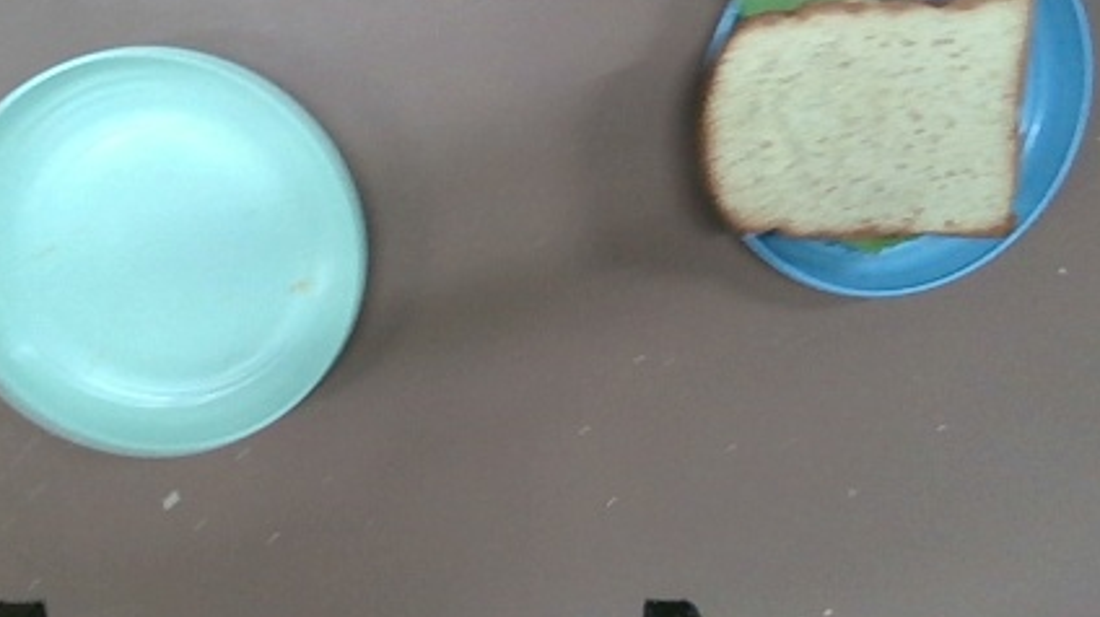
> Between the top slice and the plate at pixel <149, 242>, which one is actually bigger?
plate
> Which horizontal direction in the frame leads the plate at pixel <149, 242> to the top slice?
right
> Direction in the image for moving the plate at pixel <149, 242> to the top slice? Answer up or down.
up
